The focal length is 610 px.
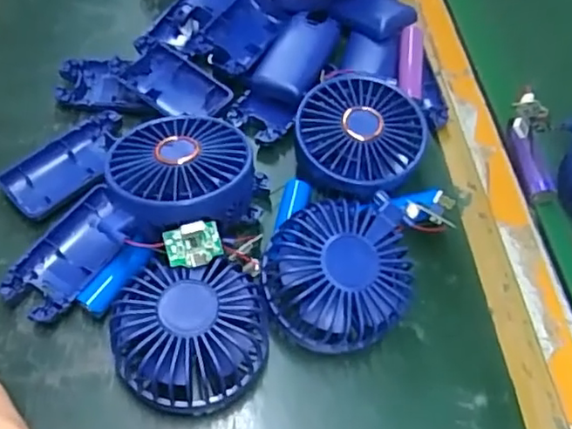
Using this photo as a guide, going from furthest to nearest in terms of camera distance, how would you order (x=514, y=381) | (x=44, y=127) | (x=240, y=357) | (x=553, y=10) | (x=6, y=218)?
(x=553, y=10), (x=44, y=127), (x=6, y=218), (x=514, y=381), (x=240, y=357)

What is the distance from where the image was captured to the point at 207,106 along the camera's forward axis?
1.460 ft

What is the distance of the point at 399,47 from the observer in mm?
496

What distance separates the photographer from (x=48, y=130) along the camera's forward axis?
0.450 metres

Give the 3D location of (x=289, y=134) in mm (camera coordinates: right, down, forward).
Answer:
(2, -59, 456)

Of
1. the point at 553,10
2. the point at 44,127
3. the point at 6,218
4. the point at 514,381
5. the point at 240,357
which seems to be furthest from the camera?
the point at 553,10

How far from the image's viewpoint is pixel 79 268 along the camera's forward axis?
384 millimetres

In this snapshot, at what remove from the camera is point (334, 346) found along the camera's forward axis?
1.156 ft

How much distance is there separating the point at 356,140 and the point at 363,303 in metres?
0.118

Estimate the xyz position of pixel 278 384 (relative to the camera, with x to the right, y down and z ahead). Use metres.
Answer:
(-0.004, 0.097, 0.353)

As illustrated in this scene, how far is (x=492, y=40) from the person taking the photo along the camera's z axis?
1042mm

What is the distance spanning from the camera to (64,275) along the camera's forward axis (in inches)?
15.02

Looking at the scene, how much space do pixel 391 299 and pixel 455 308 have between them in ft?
0.206

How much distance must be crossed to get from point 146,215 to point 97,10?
266mm

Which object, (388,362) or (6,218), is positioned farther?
(6,218)

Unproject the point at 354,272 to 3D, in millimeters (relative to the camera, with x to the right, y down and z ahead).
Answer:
(38, 32, 344)

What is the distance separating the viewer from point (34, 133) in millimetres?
441

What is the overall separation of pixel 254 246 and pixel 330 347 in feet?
0.270

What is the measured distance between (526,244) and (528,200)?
0.117 ft

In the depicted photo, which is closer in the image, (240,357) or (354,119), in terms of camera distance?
(240,357)

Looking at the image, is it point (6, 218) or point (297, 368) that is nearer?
point (297, 368)

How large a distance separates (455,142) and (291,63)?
137 mm

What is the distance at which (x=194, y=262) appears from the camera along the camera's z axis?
342 millimetres
